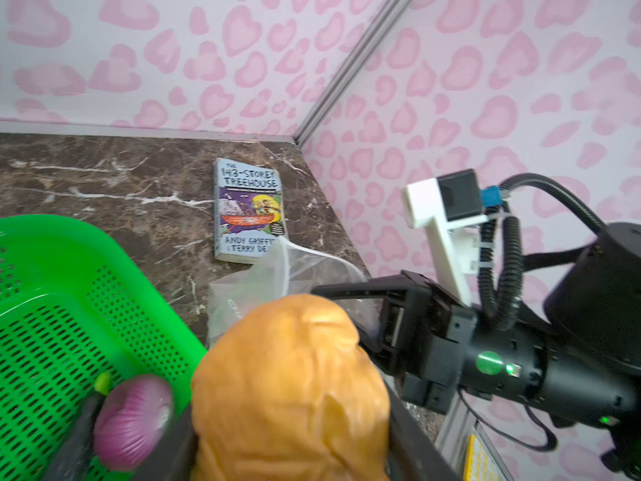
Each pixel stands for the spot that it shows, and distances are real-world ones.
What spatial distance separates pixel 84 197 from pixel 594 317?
513mm

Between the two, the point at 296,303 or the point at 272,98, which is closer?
the point at 296,303

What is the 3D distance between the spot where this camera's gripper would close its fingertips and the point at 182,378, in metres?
0.238

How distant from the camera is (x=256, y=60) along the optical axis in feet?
1.635

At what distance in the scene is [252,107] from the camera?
59.1 centimetres

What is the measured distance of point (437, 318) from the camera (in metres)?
0.189

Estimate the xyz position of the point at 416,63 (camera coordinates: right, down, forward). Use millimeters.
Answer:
(198, -348, 589)

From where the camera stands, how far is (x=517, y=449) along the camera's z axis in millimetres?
633

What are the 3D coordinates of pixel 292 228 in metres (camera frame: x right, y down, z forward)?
(-0.063, -0.024, 0.570)

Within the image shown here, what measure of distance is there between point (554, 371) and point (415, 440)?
169 mm

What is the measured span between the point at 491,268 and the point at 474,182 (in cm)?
6.1

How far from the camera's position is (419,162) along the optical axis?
0.632 m

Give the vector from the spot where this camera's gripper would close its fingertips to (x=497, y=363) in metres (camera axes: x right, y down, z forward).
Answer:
(0.124, 0.024, 0.094)

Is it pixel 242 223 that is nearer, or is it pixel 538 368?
pixel 538 368

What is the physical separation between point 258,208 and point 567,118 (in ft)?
1.756

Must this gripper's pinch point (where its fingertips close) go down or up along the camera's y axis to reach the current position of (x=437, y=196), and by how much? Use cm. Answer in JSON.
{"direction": "up", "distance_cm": 8.0}

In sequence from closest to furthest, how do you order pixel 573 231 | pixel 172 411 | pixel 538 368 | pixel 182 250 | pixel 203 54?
pixel 172 411 < pixel 538 368 < pixel 182 250 < pixel 203 54 < pixel 573 231

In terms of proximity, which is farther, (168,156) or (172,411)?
(168,156)

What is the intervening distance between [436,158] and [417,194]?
46.8cm

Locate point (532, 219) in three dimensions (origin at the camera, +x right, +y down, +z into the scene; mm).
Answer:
(387, -37, 542)

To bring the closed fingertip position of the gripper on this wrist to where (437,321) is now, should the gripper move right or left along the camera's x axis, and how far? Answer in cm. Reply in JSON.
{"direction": "right", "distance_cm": 8.7}

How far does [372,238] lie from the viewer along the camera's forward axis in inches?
29.14

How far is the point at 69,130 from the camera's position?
14.31 inches

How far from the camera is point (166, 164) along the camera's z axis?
44.1 centimetres

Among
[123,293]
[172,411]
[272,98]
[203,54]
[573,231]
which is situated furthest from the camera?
[272,98]

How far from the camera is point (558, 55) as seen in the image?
0.475m

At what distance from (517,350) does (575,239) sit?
454mm
